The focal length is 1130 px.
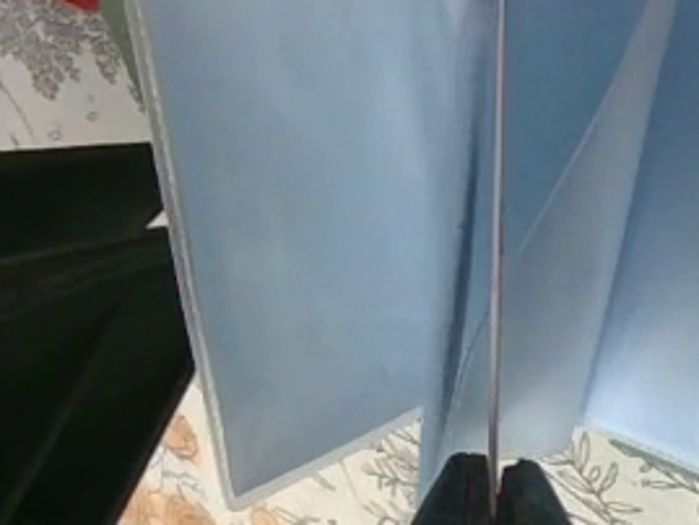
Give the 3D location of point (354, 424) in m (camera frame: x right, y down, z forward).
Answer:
(0.001, 0.027, 0.184)

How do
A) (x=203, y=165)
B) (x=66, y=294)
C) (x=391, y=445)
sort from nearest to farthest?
1. (x=203, y=165)
2. (x=66, y=294)
3. (x=391, y=445)

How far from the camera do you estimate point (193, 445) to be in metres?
0.33

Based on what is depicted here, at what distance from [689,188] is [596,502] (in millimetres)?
89

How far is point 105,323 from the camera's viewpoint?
0.703 feet

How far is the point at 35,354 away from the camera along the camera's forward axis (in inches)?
8.16

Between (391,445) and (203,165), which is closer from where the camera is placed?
(203,165)

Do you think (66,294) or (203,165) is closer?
(203,165)

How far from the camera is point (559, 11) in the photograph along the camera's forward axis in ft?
0.54

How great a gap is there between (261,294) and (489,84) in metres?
0.05

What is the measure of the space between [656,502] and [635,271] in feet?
0.21

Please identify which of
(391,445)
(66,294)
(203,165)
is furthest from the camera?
(391,445)

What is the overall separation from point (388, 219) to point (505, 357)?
0.091 feet

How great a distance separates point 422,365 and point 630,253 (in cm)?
3.8

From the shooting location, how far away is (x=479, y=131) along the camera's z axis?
0.17 m

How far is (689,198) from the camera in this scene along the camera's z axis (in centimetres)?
16.2

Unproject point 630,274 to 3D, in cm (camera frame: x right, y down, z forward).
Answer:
(4.4, 0.2, 17.4)

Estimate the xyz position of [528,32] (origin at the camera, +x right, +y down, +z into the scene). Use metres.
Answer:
(0.027, -0.034, 0.168)

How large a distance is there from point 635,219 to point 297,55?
0.186 ft

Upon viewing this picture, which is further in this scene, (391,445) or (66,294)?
(391,445)

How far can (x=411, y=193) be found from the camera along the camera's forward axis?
0.17m

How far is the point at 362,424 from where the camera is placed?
0.18 meters

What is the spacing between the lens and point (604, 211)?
0.17 m
